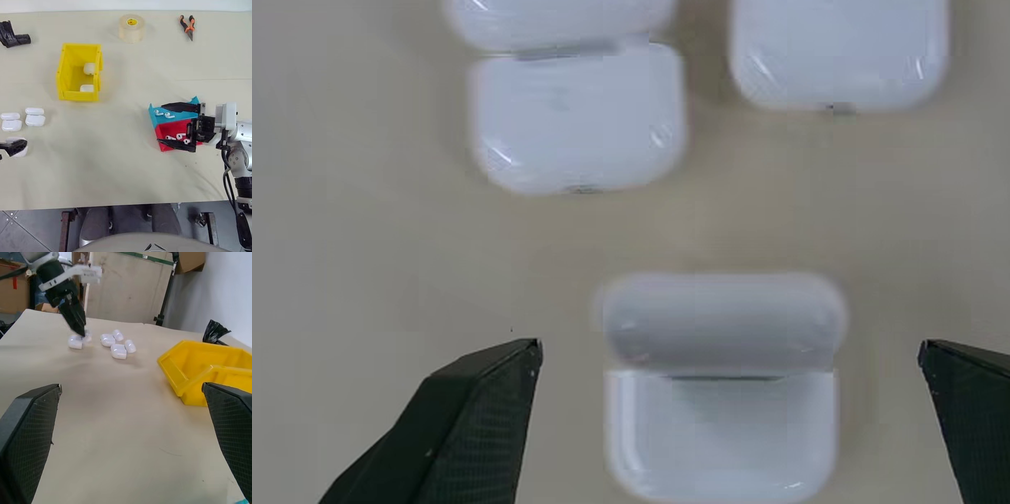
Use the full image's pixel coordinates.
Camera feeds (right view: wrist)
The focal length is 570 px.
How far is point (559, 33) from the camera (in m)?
0.12
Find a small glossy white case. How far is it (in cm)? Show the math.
Pixel: (723, 393)
Edge pixels: (605, 390), (834, 390)
Apparent span = 834 - 605 = 229 px
True span ≈ 4.7 cm
Distance = focal length * true span / apparent span = 570 * 4.7 / 229 = 11.7 cm
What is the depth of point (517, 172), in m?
0.13
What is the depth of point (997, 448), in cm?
7.7
